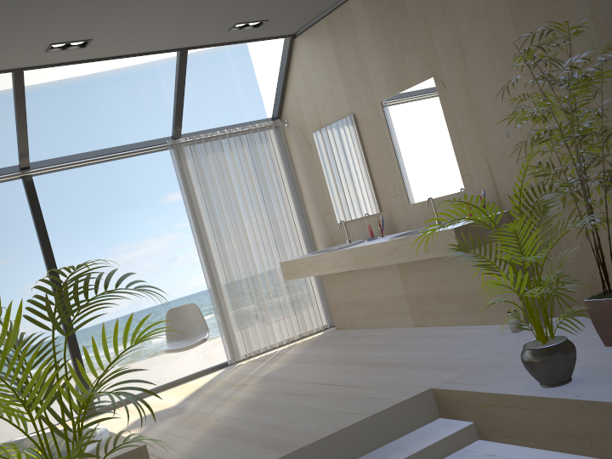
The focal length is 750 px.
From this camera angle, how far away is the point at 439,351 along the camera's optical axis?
5057mm

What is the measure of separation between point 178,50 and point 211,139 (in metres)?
0.96

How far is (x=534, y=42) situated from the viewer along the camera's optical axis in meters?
4.72

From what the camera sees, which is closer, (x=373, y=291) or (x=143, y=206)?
(x=373, y=291)

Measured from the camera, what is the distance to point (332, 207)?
7016mm

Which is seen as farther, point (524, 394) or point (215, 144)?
point (215, 144)

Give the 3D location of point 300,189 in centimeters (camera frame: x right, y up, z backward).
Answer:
(-6, 40, -741)

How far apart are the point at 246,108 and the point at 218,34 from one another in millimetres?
11348

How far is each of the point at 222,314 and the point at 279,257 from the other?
0.79 meters

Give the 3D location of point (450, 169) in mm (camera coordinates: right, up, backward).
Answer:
(1076, 446, -5607)

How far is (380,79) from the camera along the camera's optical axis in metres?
6.02

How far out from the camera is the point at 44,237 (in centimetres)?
615

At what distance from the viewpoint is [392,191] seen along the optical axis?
623cm

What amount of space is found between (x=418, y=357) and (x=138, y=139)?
42.4ft

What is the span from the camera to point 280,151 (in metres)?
7.24

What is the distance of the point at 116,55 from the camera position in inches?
234

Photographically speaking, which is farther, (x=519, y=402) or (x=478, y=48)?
(x=478, y=48)

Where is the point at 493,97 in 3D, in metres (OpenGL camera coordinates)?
(1.27, 0.89, -5.10)

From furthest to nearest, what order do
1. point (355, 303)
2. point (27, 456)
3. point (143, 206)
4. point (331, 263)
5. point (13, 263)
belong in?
point (143, 206)
point (13, 263)
point (355, 303)
point (331, 263)
point (27, 456)

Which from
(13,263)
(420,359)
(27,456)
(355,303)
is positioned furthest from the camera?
(13,263)

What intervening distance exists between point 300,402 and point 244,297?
227cm

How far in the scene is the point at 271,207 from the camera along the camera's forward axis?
713 cm

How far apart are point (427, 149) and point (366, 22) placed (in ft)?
3.78
